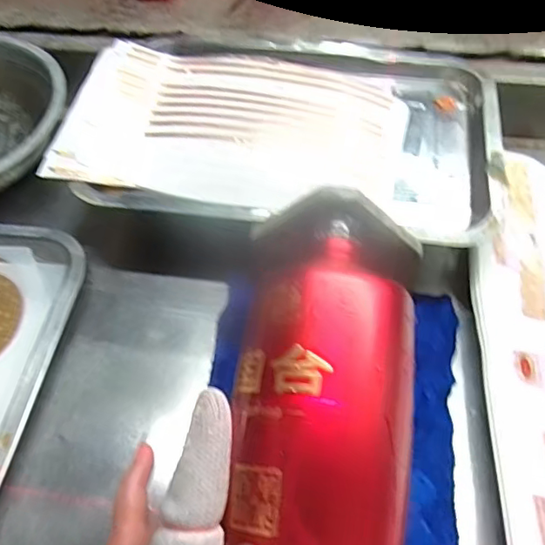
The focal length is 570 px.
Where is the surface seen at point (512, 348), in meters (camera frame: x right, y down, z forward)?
(0.151, 0.048, 0.363)

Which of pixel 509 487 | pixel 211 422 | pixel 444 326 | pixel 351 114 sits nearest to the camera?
pixel 211 422

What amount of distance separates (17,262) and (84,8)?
1.030 ft

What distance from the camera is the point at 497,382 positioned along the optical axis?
1.136 feet

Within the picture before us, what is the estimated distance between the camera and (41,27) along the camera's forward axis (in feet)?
1.872

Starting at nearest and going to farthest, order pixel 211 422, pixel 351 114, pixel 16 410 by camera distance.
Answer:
pixel 211 422 → pixel 16 410 → pixel 351 114

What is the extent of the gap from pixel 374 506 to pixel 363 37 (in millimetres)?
450

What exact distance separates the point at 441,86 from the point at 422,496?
13.06 inches

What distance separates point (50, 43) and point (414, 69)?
33.6 cm

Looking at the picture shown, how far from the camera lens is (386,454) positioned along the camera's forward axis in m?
0.243

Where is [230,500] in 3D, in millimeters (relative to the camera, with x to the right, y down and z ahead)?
(-18, 95, 239)

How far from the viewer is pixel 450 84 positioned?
0.476 metres

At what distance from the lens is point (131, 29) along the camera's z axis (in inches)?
22.37

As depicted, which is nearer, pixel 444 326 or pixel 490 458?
pixel 490 458

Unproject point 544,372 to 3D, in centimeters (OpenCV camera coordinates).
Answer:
(17.0, 6.2, 35.9)

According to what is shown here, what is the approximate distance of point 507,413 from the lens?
0.334 m

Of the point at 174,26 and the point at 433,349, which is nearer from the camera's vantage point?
the point at 433,349

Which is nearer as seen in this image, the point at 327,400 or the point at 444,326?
the point at 327,400

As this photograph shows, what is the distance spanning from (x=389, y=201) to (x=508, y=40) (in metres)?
0.261

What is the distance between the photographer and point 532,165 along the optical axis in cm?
45.7

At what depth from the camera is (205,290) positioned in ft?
1.370

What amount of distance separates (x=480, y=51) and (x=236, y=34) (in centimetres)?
23.0

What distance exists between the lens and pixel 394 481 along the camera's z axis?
242mm
